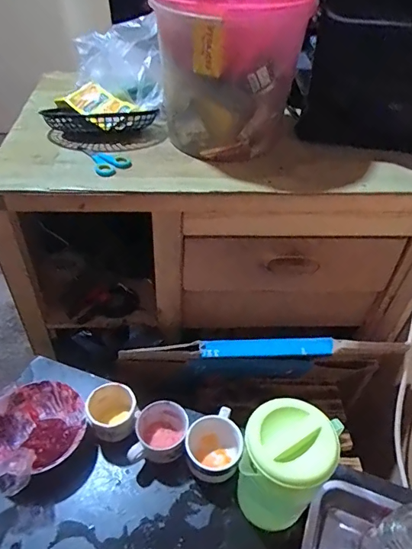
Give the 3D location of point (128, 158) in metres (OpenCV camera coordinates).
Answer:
(-0.140, -0.208, 0.780)

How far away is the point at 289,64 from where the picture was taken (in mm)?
732

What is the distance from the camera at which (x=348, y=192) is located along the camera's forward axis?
2.440 feet

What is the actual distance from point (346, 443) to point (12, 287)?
82.4cm

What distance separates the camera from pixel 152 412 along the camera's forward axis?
27.73 inches

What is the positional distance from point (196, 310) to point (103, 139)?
1.287 ft

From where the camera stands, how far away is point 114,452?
67.8 centimetres

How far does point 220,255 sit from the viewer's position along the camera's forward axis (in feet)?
2.655

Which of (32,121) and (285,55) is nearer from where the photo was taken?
(285,55)

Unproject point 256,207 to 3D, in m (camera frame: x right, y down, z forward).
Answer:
(0.086, -0.112, 0.737)

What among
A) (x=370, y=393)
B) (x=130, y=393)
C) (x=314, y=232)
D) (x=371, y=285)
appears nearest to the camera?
(x=130, y=393)

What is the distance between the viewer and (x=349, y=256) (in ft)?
2.682

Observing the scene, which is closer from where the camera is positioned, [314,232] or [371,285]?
[314,232]

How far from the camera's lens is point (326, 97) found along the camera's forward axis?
2.626ft

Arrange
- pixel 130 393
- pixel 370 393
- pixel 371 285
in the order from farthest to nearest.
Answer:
pixel 370 393, pixel 371 285, pixel 130 393

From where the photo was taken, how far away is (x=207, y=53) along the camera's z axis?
0.670 m

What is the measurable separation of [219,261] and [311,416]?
366mm

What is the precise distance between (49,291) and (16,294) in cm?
8.1

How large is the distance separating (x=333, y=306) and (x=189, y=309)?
0.307 meters

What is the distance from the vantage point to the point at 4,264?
3.154 ft

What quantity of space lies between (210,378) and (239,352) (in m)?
0.143

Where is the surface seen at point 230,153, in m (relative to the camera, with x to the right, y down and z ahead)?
(0.043, -0.215, 0.780)

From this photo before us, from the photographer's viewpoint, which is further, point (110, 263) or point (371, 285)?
point (110, 263)
